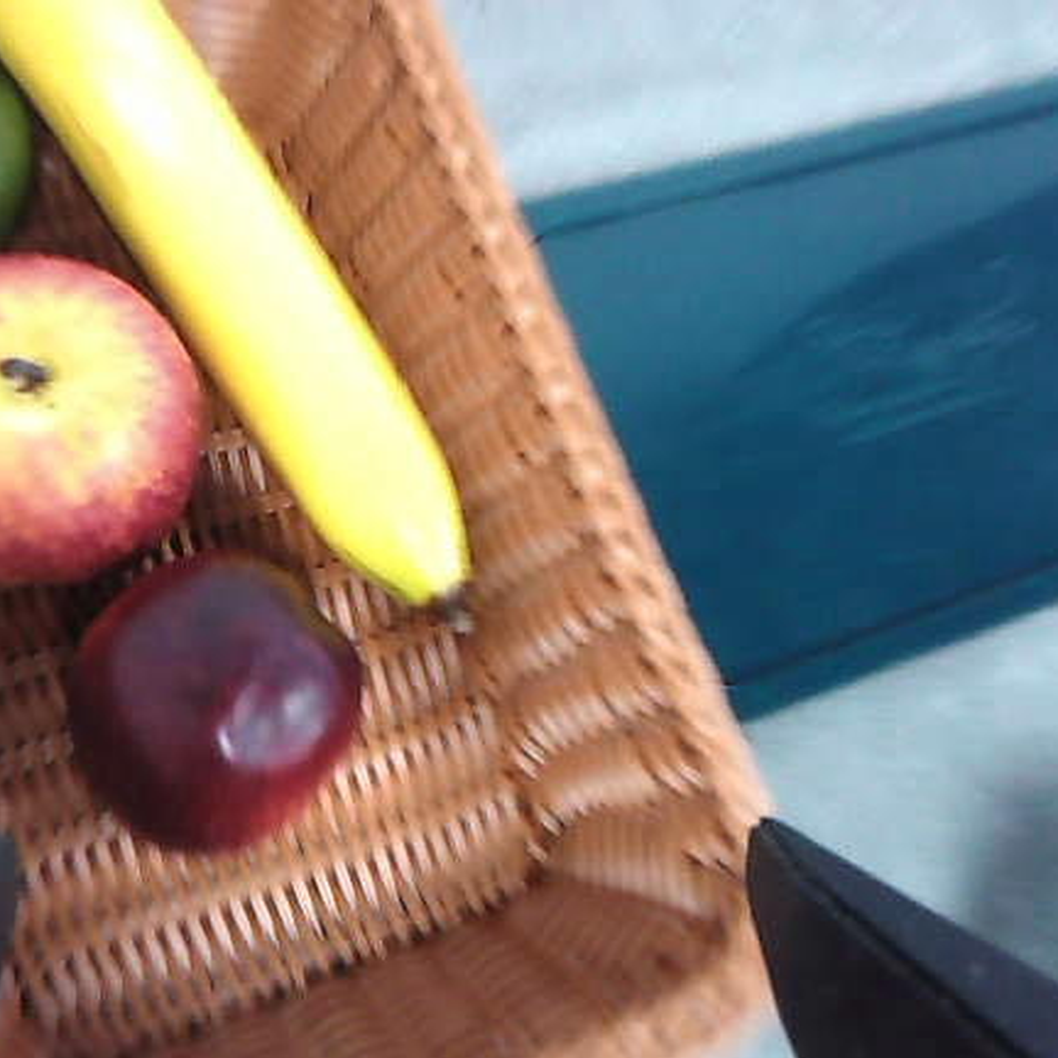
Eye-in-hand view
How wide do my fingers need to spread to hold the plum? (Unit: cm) 6.0
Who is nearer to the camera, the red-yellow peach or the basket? red-yellow peach
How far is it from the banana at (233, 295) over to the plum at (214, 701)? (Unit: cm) 9.7
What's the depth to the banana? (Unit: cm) 25.7
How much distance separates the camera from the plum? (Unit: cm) 22.2
